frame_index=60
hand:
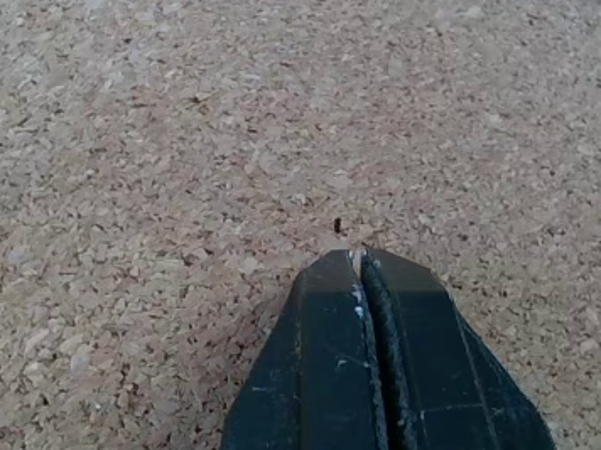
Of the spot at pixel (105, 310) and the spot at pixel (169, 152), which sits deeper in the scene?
The spot at pixel (169, 152).
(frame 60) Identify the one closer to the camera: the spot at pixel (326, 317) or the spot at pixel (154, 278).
The spot at pixel (326, 317).
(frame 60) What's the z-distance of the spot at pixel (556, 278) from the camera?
11.6 centimeters.
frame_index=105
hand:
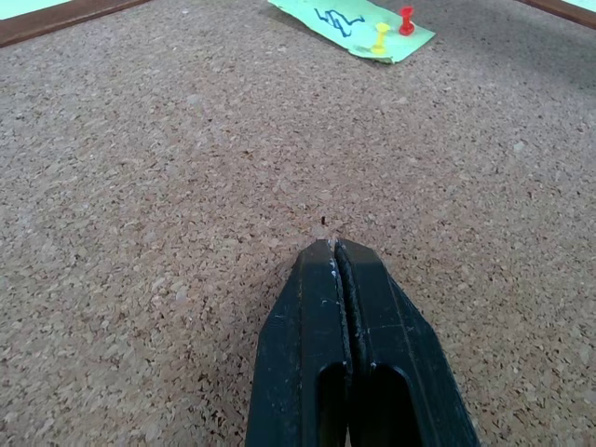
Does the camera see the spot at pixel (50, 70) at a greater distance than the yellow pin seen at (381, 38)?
No.
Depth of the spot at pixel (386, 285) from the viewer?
7.6 centimeters.
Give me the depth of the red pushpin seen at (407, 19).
18.5 centimeters.
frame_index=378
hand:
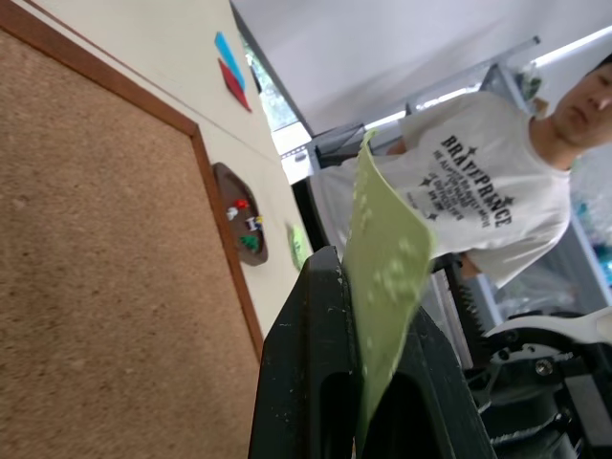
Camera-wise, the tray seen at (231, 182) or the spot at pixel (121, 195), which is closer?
The spot at pixel (121, 195).
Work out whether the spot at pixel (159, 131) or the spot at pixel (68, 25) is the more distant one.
The spot at pixel (159, 131).
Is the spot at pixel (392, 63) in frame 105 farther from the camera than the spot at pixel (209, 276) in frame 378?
No.
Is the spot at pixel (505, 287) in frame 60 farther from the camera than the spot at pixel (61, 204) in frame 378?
No.
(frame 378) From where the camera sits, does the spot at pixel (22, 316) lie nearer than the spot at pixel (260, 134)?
Yes.
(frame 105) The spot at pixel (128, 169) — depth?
12.1 centimeters.
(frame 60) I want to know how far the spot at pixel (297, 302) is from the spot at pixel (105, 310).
3.1 centimeters.
